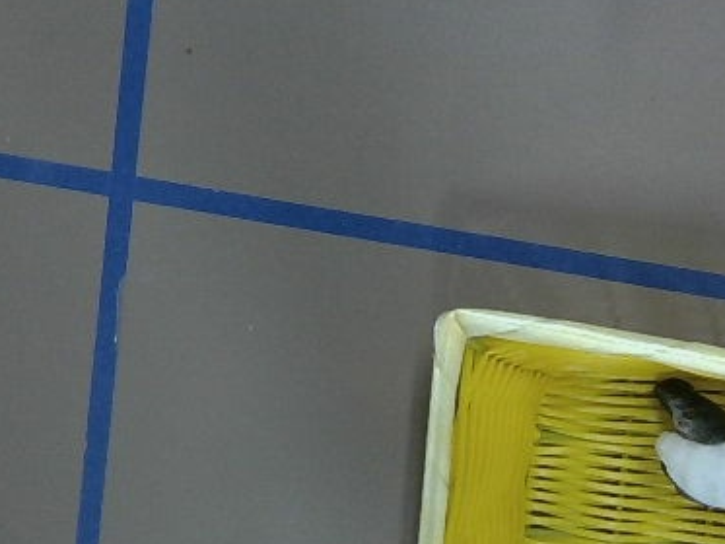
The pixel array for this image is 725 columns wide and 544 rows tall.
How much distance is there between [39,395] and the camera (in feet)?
1.284

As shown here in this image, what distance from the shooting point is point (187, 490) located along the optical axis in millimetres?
391

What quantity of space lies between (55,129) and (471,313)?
187 mm

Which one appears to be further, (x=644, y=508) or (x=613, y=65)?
(x=644, y=508)

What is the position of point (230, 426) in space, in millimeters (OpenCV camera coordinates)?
(-55, 64, 383)

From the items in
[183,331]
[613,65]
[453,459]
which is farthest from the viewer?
[183,331]

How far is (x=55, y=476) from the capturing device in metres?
0.398

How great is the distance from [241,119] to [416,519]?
180mm

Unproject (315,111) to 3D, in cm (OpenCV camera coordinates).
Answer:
(-1.8, -6.2, 35.0)

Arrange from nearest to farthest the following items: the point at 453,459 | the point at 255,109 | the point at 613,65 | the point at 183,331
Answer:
the point at 453,459
the point at 613,65
the point at 255,109
the point at 183,331

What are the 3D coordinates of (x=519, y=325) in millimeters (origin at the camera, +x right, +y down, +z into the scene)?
(52, 17, 290)

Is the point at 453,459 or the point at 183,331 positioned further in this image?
the point at 183,331

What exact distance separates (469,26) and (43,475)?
0.850 feet

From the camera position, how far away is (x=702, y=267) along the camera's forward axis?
0.341 metres

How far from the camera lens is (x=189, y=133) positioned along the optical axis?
14.13 inches

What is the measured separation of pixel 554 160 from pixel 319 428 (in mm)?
146

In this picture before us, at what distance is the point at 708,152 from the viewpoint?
33.2cm

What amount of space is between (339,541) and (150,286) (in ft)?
0.437

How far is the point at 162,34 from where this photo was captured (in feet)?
1.155

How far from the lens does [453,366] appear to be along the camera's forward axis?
298 millimetres

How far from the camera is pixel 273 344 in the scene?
1.222 ft

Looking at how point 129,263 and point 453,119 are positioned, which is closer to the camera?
point 453,119

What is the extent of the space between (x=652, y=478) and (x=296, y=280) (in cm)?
16.4
